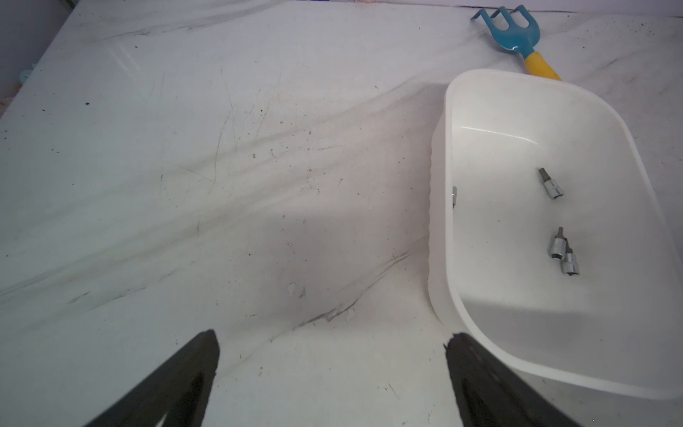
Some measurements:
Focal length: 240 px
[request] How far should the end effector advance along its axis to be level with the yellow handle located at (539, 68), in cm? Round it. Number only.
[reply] 29
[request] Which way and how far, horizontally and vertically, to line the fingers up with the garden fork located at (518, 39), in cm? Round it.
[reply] 25 to the right, 14 up
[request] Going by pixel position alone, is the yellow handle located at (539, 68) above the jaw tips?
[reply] yes
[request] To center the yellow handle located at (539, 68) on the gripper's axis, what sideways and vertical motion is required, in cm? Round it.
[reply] 27 to the right, 10 up
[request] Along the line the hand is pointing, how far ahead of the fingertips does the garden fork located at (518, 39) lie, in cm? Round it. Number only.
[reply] 34
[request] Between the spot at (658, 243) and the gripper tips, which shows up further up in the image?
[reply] the spot at (658, 243)
